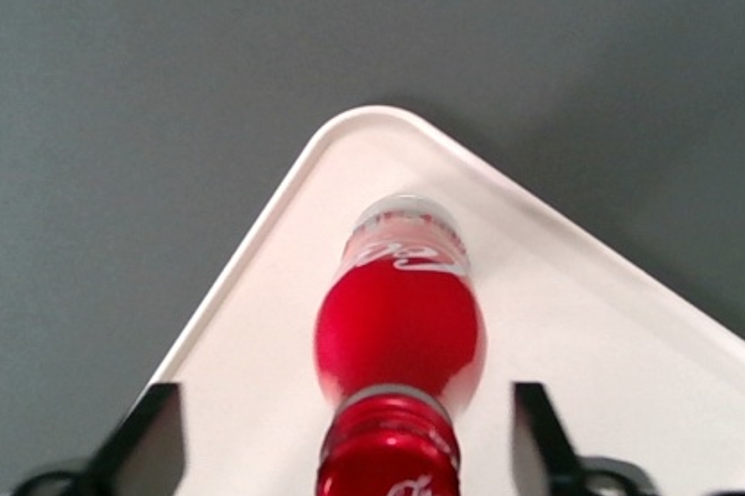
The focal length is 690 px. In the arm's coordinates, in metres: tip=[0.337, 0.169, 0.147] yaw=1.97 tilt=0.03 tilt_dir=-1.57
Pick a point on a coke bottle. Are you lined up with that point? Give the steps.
Coke bottle: at (398, 321)
Where the gripper would land: (339, 406)
Gap right in the image ≈ 0.013 m
Gap up in the image ≈ 0.010 m
Image right, in the arm's axes = (cos(yaw), sin(yaw)) = (cos(1.97), sin(1.97)) = (-0.389, 0.921)
Image up, in the arm's axes = (-sin(yaw), cos(yaw)) = (-0.921, -0.389)
Move = gap right × image right + gap up × image up = 0.013 × (-0.389, 0.921) + 0.010 × (-0.921, -0.389) = (-0.014, 0.008) m
Target = tip + move = (0.337, 0.169) + (-0.014, 0.008) = (0.323, 0.177) m
Distance to move = √((-0.014)² + 0.008²) = 0.016 m
Lined up (within 0.02 m)? 0.016 < 0.02, so yes
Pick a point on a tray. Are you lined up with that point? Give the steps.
Tray: at (607, 348)
Where the gripper would land: (339, 406)
Gap right in the image ≈ 0.105 m
Gap up in the image ≈ -0.049 m (measured in the arm's xy plane; from this camera angle, the point appears above the landing spot)
Image right, in the arm's axes = (cos(yaw), sin(yaw)) = (cos(1.97), sin(1.97)) = (-0.389, 0.921)
Image up, in the arm's axes = (-sin(yaw), cos(yaw)) = (-0.921, -0.389)
Move = gap right × image right + gap up × image up = 0.105 × (-0.389, 0.921) + (-0.049) × (-0.921, -0.389) = (0.004, 0.116) m
Target = tip + move = (0.337, 0.169) + (0.004, 0.116) = (0.341, 0.285) m
Distance to move = √(0.004² + 0.116²) = 0.116 m
Lined up (within 0.02 m)? 0.116 ≥ 0.02, so no
